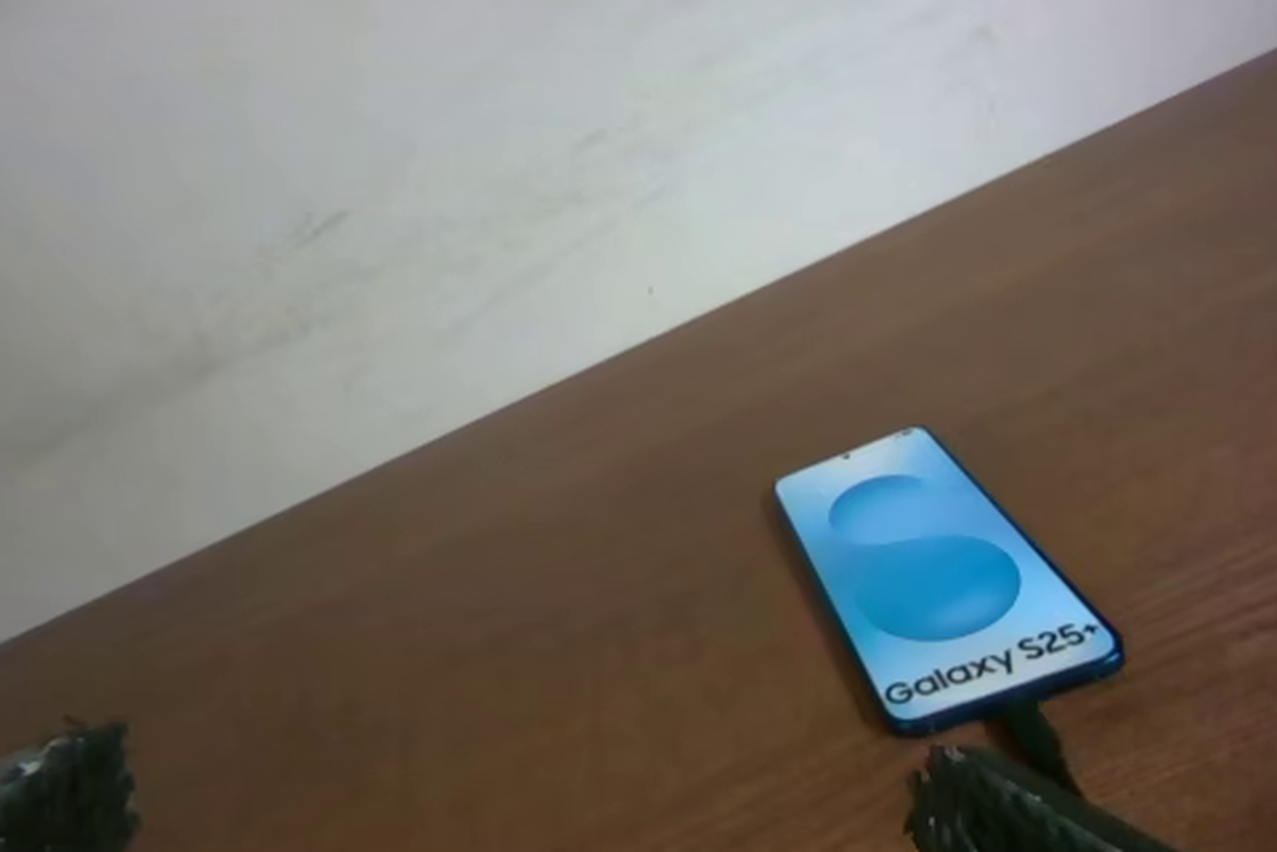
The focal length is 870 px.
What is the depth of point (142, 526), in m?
0.644
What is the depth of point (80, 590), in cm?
66.0
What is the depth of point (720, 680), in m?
0.333
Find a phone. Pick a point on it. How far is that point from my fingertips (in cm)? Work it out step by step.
Where the fingertips would meet: pixel (532, 784), depth ≈ 9.5 cm
Phone: pixel (978, 635), depth ≈ 29.2 cm
Ahead = object depth − fingertip depth = 29.2 − 9.5 = 19.7 cm
Right of the fingertips ≈ 15.0 cm
Down from the fingertips ≈ 1.9 cm
Straight-line distance = √(ahead² + right² + down²) = √(19.7² + 15.0² + 1.9²) = 24.8 cm
